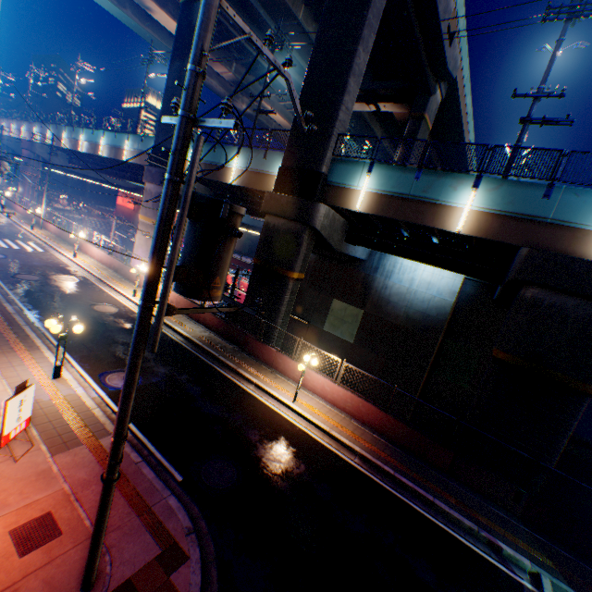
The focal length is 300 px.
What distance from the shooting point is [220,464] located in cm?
908

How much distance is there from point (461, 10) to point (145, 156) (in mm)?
28674

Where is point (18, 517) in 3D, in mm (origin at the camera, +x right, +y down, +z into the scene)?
(-5652, 4520, 6039)

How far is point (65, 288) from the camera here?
1897 cm

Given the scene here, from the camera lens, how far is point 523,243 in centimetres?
1212

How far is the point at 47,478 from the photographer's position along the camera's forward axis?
6.95 m

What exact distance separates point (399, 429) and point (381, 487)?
112 inches

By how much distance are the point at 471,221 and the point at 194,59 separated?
13.0 metres

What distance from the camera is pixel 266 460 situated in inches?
387

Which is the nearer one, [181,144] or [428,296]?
[181,144]

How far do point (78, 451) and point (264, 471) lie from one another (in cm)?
519

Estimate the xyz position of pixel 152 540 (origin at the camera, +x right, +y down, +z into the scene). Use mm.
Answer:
(-3081, 5240, 6340)

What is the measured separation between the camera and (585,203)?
11.1m

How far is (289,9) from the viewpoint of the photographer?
23.9 m

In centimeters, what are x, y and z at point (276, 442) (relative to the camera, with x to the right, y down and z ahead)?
(-72, 534, 1078)

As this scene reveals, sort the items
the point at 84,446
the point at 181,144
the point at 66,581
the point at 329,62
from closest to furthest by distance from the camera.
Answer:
the point at 181,144 < the point at 66,581 < the point at 84,446 < the point at 329,62

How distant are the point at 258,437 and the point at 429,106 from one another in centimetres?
3185

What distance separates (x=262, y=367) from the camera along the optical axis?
15.8 metres

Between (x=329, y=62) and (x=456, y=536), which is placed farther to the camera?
(x=329, y=62)

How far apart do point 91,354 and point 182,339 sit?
15.5 ft

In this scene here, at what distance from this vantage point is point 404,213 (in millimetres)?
14633

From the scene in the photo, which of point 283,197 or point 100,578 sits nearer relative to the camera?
point 100,578

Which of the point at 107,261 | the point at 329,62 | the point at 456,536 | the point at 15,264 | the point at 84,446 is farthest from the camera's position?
the point at 107,261
